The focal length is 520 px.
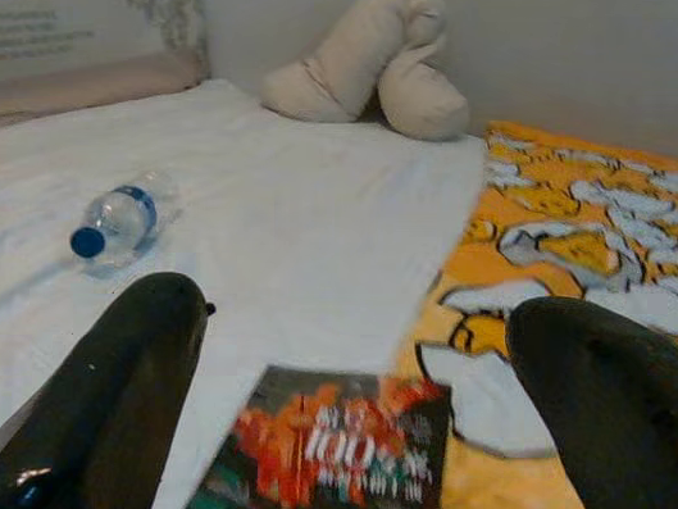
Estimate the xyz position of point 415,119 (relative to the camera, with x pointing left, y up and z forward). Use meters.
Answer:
(-0.157, 0.276, 1.103)

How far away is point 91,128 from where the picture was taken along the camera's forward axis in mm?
889

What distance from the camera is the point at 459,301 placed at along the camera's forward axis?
0.52 m

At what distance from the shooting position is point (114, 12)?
1090 millimetres

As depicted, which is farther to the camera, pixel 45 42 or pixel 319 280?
pixel 45 42

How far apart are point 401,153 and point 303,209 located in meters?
0.37

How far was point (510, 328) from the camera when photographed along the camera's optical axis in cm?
10.7

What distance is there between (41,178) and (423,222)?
1.665 feet

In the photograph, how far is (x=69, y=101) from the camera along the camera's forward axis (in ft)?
3.29

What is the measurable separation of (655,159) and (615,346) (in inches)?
49.76

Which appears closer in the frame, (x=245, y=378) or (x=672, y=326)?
(x=245, y=378)

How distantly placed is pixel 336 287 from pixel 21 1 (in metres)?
0.81

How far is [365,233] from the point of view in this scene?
2.152 ft

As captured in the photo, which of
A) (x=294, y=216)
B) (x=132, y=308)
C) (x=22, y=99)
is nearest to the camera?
(x=132, y=308)

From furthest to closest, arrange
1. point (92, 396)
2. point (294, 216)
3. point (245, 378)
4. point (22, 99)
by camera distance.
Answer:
point (22, 99)
point (294, 216)
point (245, 378)
point (92, 396)

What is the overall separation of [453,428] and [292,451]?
11.1 cm

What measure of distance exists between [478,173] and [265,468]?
2.446 ft

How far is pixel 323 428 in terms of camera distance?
0.34 meters

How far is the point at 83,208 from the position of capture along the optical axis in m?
0.61

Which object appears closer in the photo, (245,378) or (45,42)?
(245,378)

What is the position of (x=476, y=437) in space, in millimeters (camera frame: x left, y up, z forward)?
(-91, -123, 350)

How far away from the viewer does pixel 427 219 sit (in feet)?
2.37

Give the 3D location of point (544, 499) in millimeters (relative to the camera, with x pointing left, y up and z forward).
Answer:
(-113, -136, 291)
